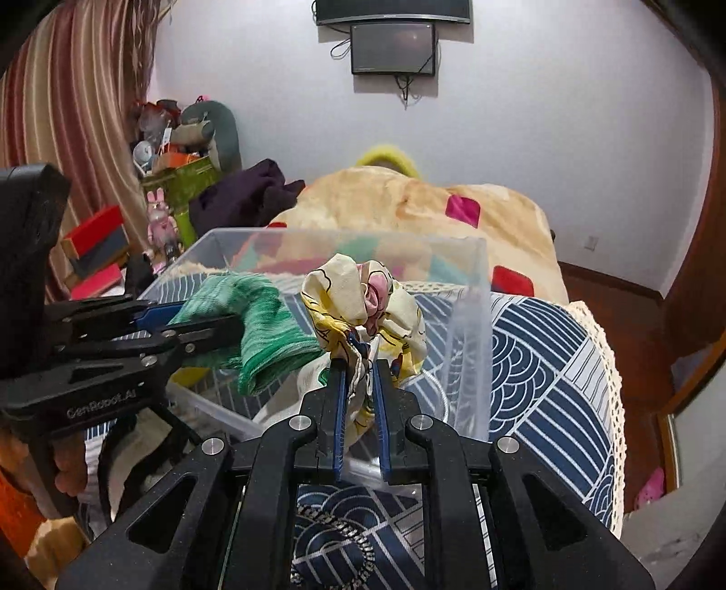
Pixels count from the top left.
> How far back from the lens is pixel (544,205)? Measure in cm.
~120.1 cm
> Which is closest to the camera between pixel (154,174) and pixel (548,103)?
pixel (548,103)
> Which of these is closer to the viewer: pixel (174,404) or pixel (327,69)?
pixel (174,404)
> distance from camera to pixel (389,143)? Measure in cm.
~127.2 cm
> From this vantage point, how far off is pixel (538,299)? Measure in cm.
~22.8 cm
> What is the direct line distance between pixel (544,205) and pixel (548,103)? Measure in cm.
~57.1 cm
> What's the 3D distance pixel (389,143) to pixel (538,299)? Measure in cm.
~132.1 cm
